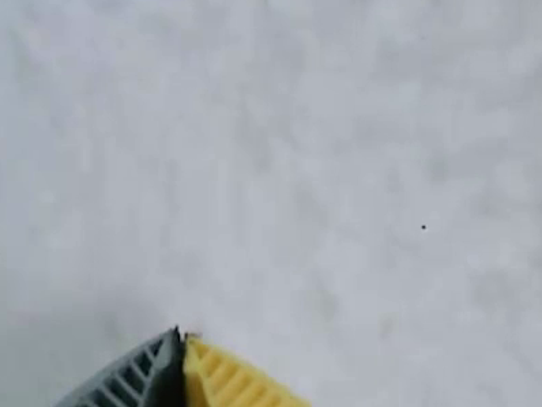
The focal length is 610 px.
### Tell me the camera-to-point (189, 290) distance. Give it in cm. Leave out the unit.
14.0

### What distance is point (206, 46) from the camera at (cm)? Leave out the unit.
15.5

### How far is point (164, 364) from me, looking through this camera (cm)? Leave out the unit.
11.8

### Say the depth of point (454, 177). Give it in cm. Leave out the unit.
15.1

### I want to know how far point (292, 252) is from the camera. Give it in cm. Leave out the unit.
14.4

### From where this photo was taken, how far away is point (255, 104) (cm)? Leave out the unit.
15.2

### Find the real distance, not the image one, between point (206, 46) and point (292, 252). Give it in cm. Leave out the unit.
5.6

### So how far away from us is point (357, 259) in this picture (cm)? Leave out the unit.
14.4

